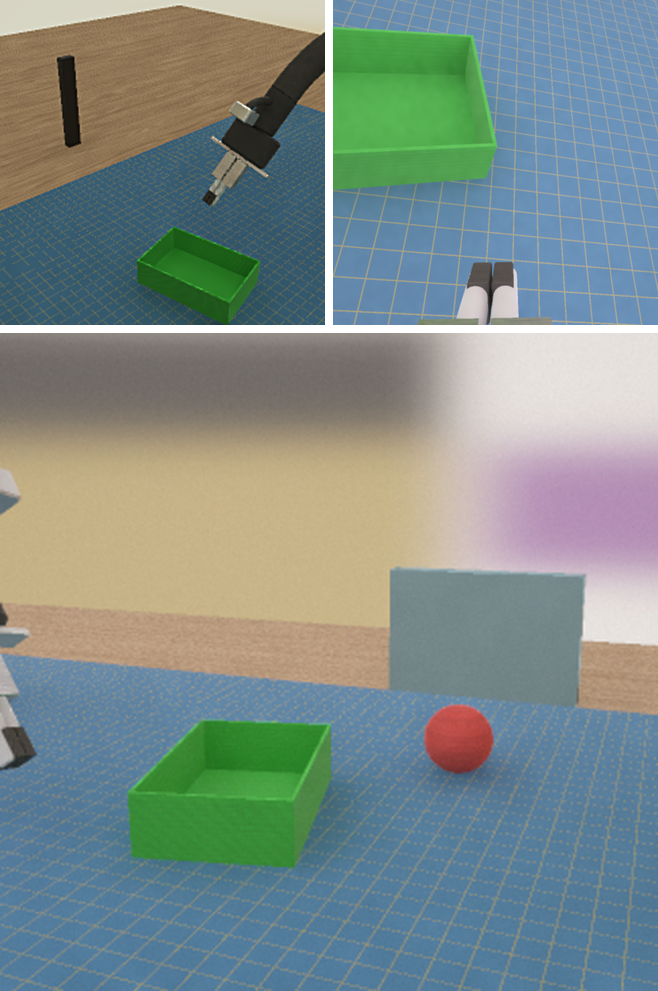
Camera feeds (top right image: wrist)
the tray gripper-relative location	Left 0.115 m, up 0.092 m, forward 0.099 m
